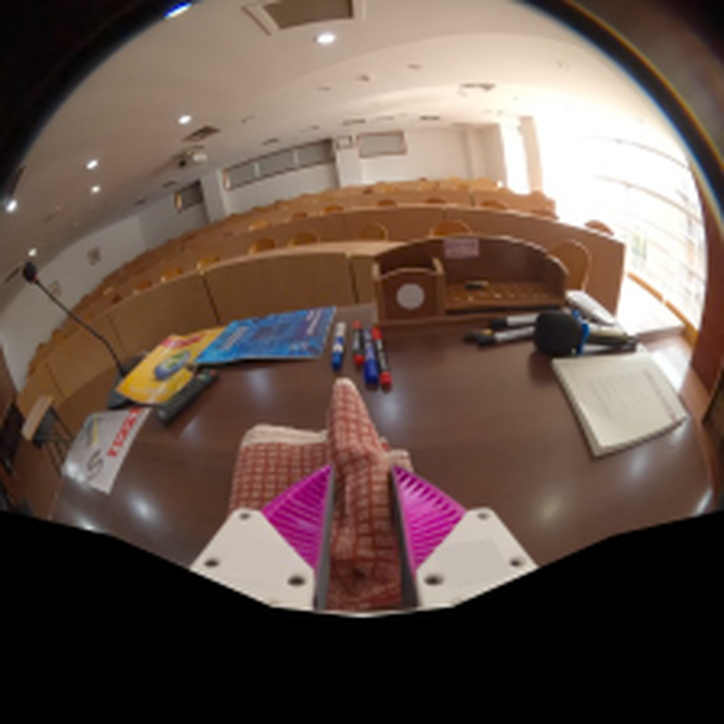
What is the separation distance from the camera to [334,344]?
1.597 ft

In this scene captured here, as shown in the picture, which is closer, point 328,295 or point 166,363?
point 166,363

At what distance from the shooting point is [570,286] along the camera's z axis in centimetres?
151.4

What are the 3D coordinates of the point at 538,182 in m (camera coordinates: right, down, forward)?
(3.349, -3.401, 3.740)

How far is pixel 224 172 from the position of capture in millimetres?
5541

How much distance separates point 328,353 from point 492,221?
242.9 cm

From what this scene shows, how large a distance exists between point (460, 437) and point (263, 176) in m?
7.757

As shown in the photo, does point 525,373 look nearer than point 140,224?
Yes

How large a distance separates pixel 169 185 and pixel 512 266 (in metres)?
7.433

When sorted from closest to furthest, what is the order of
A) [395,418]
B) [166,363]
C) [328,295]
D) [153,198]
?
1. [395,418]
2. [166,363]
3. [328,295]
4. [153,198]

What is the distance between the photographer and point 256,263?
7.279 feet

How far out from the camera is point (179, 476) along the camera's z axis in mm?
299

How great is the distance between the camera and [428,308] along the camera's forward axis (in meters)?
0.505

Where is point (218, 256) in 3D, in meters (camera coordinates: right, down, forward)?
(-2.031, -1.464, 3.419)

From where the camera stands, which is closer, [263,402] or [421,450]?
[421,450]

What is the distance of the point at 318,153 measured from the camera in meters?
5.541

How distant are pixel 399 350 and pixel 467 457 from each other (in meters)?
0.226

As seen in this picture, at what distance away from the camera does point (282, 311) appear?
2384mm

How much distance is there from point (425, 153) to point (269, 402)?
7.279 meters

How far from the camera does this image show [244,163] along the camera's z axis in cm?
549.0

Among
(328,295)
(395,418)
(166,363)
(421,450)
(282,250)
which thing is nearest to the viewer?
(421,450)

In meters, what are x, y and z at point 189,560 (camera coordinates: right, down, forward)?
(-0.188, 0.217, 0.198)

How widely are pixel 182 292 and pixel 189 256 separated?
1.605m
